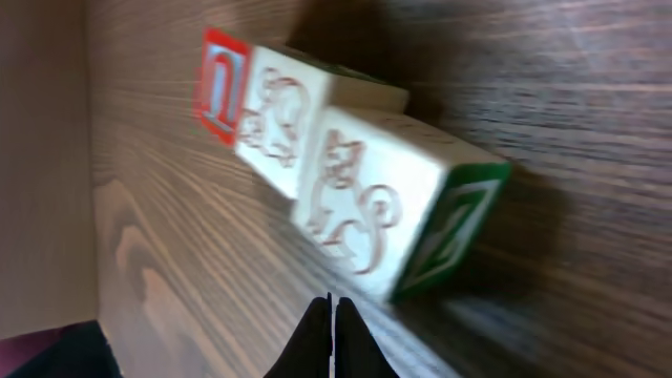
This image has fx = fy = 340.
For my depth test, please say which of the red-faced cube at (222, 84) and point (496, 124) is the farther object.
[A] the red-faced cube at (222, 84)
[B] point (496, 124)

[A] the red-faced cube at (222, 84)

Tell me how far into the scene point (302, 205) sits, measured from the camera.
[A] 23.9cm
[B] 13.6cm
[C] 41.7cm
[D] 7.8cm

[D] 7.8cm

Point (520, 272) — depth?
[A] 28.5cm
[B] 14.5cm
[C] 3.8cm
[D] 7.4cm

[D] 7.4cm

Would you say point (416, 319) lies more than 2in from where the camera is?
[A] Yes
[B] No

[A] Yes

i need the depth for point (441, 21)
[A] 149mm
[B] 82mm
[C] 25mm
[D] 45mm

[B] 82mm

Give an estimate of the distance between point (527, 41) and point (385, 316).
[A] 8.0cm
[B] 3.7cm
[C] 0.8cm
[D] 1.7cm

[A] 8.0cm

